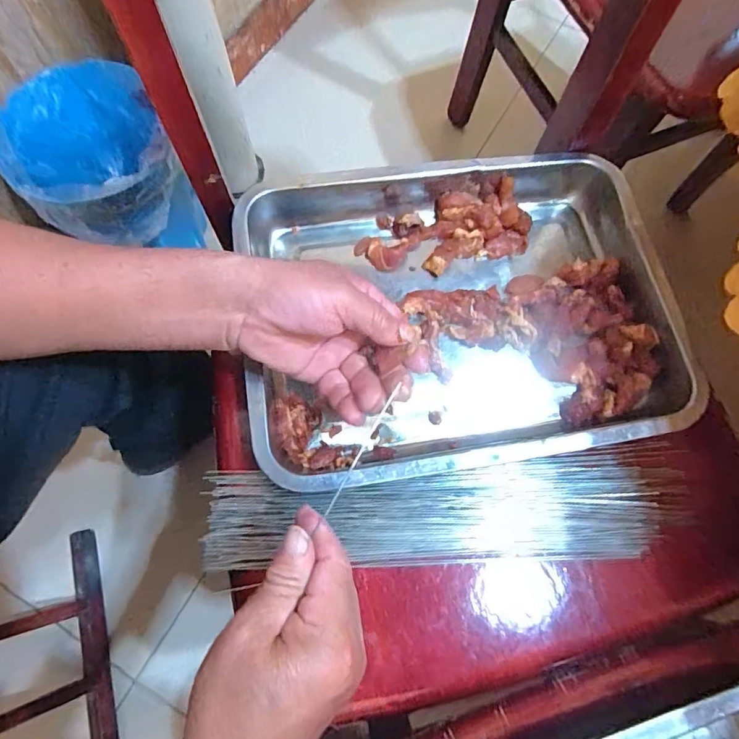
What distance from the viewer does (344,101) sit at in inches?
42.52

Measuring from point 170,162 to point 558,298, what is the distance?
530 millimetres

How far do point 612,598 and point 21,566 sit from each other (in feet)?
2.59

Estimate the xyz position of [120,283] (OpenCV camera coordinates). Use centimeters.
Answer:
(-14.5, -5.0, 27.2)

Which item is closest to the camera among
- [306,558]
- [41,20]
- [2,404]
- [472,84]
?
[306,558]

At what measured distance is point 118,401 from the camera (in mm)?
399

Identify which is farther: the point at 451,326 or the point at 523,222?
the point at 523,222

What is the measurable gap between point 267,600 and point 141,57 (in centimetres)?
30.8

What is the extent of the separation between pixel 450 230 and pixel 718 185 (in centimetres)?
90.4

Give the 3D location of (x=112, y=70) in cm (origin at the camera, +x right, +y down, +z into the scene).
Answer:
(-36.0, -41.8, 65.4)

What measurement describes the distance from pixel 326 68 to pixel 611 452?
3.516 ft

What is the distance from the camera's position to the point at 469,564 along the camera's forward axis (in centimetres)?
34.7

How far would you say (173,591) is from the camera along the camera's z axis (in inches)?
27.86

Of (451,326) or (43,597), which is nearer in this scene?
(451,326)

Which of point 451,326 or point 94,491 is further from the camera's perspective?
point 94,491

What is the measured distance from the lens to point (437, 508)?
35.1cm

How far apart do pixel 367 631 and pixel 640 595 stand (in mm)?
214

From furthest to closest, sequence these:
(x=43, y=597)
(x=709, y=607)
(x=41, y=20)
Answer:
(x=43, y=597), (x=41, y=20), (x=709, y=607)

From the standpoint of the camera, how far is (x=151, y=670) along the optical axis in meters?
0.68

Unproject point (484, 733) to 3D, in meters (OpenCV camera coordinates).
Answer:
(0.079, 0.250, 0.320)

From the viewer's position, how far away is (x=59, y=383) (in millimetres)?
352

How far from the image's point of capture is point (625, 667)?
0.34 m

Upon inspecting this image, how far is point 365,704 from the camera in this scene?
1.058 feet
